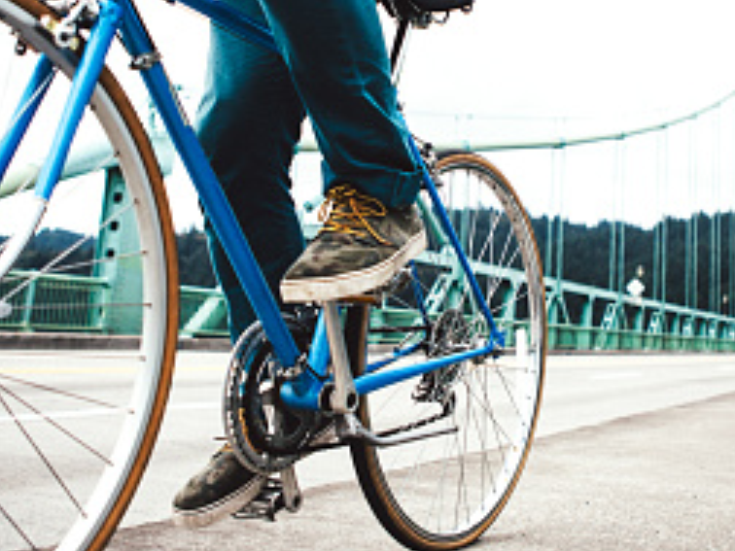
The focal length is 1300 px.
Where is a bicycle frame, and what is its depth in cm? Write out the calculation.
Location: (202, 182)
Edge pixels: (86, 48), (401, 380)
Size in pixels = sqrt((401 - 86)^2 + (380 - 48)^2) = 458 px
True size ≈ 56.1 cm
Depth = focal length * true size / size in pixels = 1300 * 56.1 / 458 = 159.2 cm
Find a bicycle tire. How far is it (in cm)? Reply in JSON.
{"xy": [471, 392], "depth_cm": 220.4}
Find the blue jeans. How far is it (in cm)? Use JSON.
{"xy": [331, 16], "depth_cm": 159.7}
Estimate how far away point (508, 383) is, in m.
2.300
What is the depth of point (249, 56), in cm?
180.2
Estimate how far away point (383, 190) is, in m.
1.685
